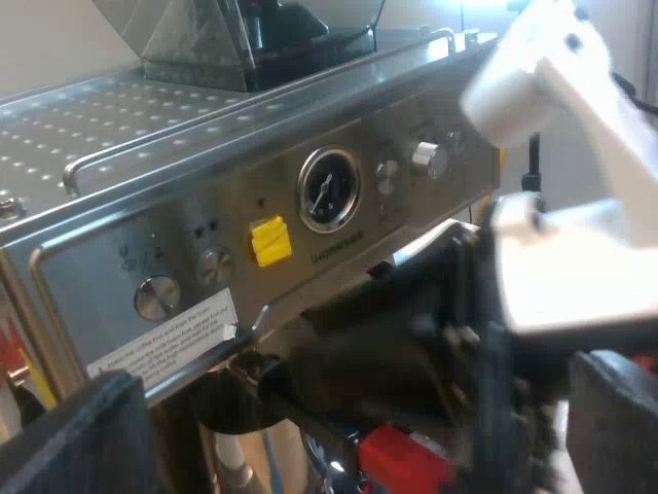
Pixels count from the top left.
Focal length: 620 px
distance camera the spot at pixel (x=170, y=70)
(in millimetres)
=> about 401 millimetres
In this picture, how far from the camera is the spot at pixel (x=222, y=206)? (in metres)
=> about 0.275 metres
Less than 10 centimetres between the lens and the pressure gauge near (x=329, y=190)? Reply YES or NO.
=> NO
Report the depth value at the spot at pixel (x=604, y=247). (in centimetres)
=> about 18.6 centimetres
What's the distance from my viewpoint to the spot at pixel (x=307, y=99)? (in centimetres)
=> about 30.9 centimetres
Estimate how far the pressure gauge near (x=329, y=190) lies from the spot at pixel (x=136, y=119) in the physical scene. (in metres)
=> about 0.108 metres
